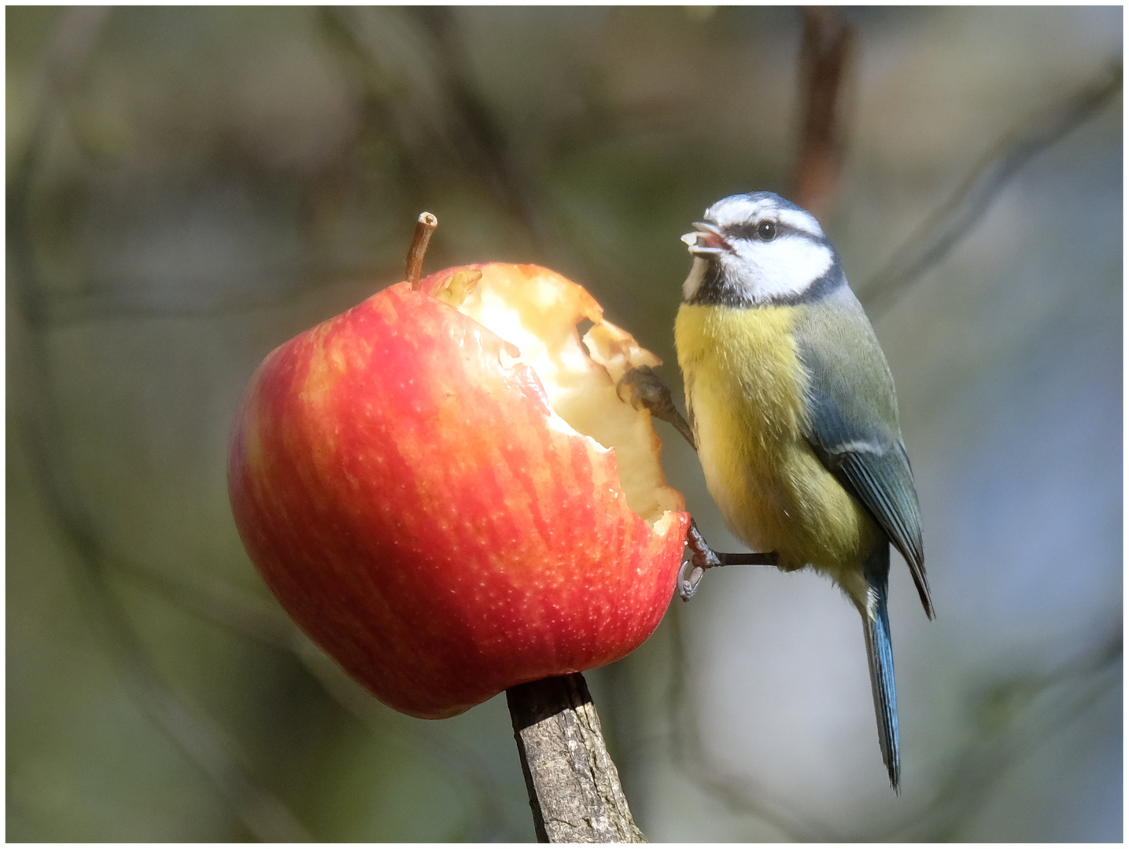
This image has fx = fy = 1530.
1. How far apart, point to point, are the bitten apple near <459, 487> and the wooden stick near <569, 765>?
About 4.9cm
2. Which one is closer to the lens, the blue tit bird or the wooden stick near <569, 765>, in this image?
The wooden stick
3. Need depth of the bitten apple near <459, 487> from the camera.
About 23.0cm
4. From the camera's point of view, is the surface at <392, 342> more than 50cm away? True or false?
False
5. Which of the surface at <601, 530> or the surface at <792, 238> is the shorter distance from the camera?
The surface at <601, 530>
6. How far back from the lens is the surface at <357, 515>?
About 23.0cm
